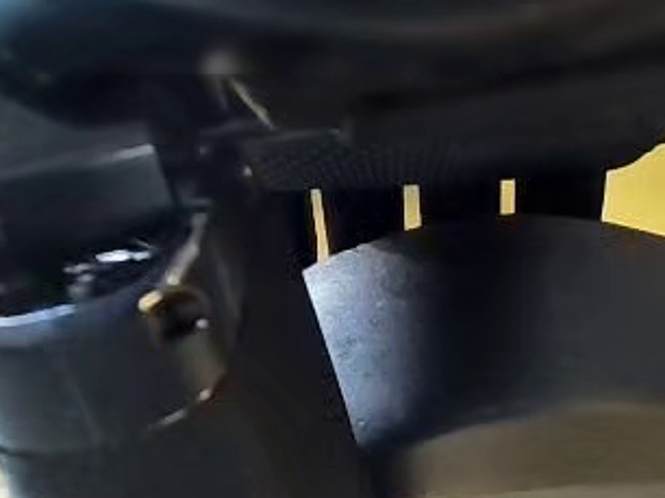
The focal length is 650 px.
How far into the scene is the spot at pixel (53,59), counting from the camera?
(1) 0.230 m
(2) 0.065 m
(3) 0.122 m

2

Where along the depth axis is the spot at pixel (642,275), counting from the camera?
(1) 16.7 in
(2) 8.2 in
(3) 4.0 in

3

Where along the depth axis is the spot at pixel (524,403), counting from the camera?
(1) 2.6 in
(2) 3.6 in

2

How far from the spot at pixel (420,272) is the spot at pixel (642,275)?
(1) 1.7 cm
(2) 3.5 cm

2

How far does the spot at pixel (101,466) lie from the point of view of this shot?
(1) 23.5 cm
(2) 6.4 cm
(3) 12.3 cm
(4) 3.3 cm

2

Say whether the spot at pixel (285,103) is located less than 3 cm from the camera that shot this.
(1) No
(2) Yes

1

